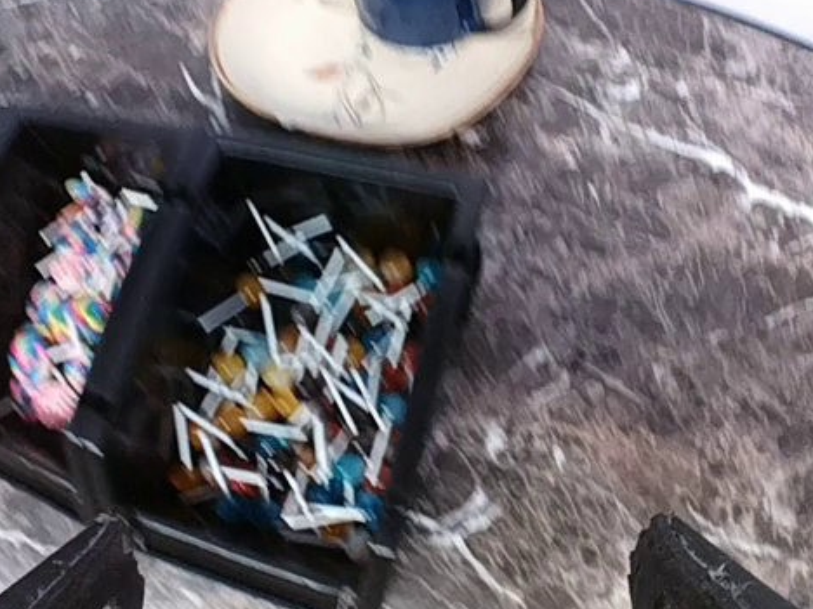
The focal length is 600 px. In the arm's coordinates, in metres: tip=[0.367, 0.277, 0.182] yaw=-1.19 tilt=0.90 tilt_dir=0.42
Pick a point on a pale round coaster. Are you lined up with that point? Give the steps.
Pale round coaster: at (292, 54)
Spot straight below the gripper: (403, 543)
Offset right in the picture ≈ -0.065 m
Offset up in the picture ≈ 0.269 m
Picture right, in the arm's axes = (cos(yaw), sin(yaw)) = (cos(-1.19), sin(-1.19)) = (0.372, -0.928)
Picture up, in the arm's axes = (-sin(yaw), cos(yaw)) = (0.928, 0.372)
Move = offset right · picture right + offset up · picture up = -0.065 · (0.372, -0.928) + 0.269 · (0.928, 0.372) = (0.225, 0.160) m
Target = tip + move = (0.367, 0.277) + (0.225, 0.160) = (0.592, 0.437) m
Distance to move = √(0.225² + 0.160²) = 0.276 m
Lined up (within 0.02 m)? 0.276 ≥ 0.02, so no
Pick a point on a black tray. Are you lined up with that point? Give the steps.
Black tray: at (204, 245)
Spot straight below the gripper: (403, 543)
Offset right in the picture ≈ -0.083 m
Offset up in the picture ≈ 0.118 m
Picture right, in the arm's axes = (cos(yaw), sin(yaw)) = (cos(-1.19), sin(-1.19)) = (0.372, -0.928)
Picture up, in the arm's axes = (-sin(yaw), cos(yaw)) = (0.928, 0.372)
Move = offset right · picture right + offset up · picture up = -0.083 · (0.372, -0.928) + 0.118 · (0.928, 0.372) = (0.079, 0.121) m
Target = tip + move = (0.367, 0.277) + (0.079, 0.121) = (0.446, 0.398) m
Distance to move = √(0.079² + 0.121²) = 0.145 m
Lined up (within 0.02 m)? 0.145 ≥ 0.02, so no
